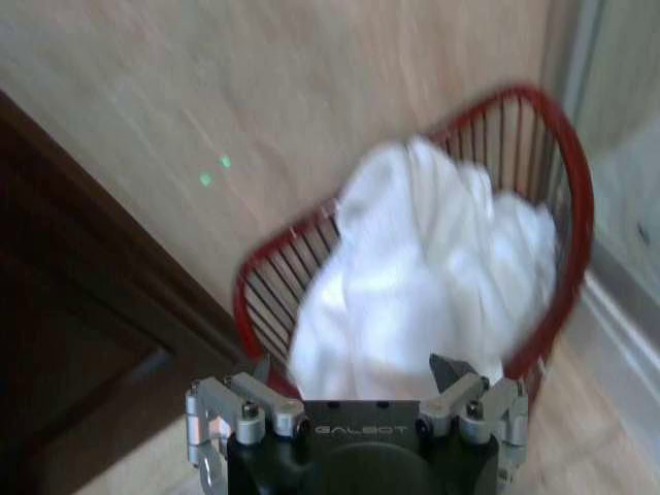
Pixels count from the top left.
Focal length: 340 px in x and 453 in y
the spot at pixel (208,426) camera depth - 154 mm
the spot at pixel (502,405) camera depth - 144 mm
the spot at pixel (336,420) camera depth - 141 mm
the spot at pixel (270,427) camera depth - 133 mm
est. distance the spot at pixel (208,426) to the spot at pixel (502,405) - 131 mm
